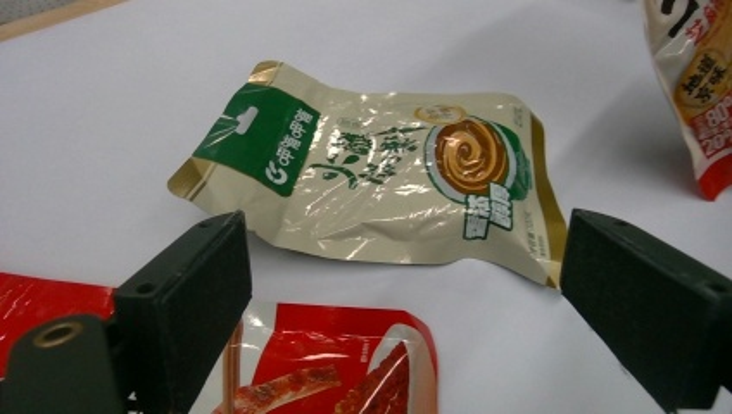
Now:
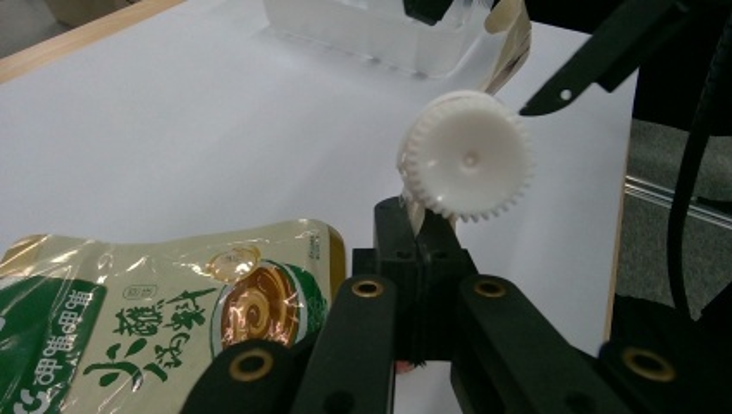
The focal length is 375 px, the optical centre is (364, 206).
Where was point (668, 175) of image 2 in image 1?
out of view
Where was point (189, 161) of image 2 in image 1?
[389, 38]
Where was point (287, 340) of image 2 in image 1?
[498, 176]
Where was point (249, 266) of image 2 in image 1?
[456, 117]
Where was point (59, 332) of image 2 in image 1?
[290, 134]
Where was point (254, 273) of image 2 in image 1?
[462, 122]
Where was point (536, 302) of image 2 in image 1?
out of view
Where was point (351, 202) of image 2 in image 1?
[550, 94]
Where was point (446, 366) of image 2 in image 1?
hidden
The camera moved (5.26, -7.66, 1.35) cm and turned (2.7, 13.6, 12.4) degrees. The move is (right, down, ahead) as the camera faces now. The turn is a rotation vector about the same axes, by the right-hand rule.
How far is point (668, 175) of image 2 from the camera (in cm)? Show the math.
Match in image 1: out of view, so can't triangulate
Estimated depth ~ 111.5 cm
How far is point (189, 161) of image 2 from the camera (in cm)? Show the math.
Match in image 1: (389, 38)
Lens distortion: small
Without the rotation = (389, 38) rotated by (-2.7, -13.6, -12.4) degrees = (265, 63)
Shift in y = 63 - 161 = -98 px
Pixels from centre = 63 - 206 = -143 px
Depth = (focal length * move down - pixels from centre * move ahead) / shift = (375 * (-7.66) - (-143) * 1.35) / (-98) = (-2872.5 - (-193.05)) / (-98) = -2679.45 / (-98) = 27.3 cm
